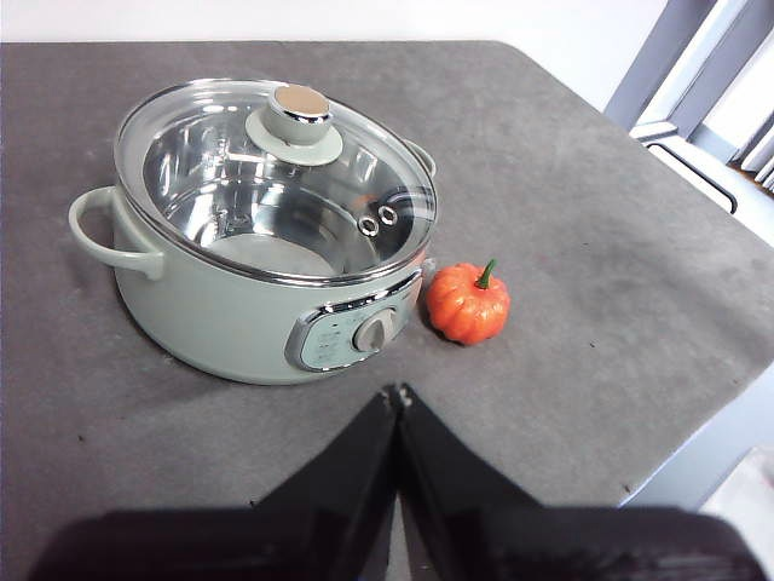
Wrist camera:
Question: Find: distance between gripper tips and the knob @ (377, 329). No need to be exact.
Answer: ~269 mm

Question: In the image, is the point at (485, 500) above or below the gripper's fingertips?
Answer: below

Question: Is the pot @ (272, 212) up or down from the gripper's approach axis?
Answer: down

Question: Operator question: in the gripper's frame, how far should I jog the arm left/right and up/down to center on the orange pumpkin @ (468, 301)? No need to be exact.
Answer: 69 mm to the right, then 118 mm down

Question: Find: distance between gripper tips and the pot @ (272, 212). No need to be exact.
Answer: ~423 mm

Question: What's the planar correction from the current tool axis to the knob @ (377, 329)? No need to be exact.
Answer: 13 mm to the left, then 95 mm down

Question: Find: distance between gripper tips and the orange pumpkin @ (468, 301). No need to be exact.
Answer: ~389 mm

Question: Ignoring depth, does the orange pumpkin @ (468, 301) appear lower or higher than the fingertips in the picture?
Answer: higher

